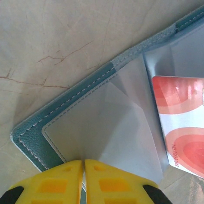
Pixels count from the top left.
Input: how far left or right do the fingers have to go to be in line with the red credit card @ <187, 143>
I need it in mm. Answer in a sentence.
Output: The off-center distance of the red credit card @ <187, 143> from the gripper centerline is 62 millimeters to the right.
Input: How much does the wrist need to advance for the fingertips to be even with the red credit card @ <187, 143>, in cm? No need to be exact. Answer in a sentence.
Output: The along-axis distance from the fingertips to the red credit card @ <187, 143> works out to 1 centimeter.
